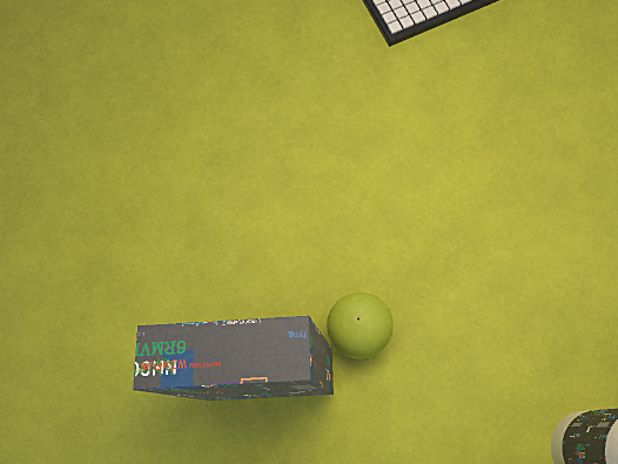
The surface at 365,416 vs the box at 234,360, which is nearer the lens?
The box at 234,360.
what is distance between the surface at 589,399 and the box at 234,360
424 millimeters.
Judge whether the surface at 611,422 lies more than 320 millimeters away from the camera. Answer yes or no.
Yes.
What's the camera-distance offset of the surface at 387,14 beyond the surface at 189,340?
333 millimeters.
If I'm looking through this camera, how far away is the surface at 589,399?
576 millimeters.
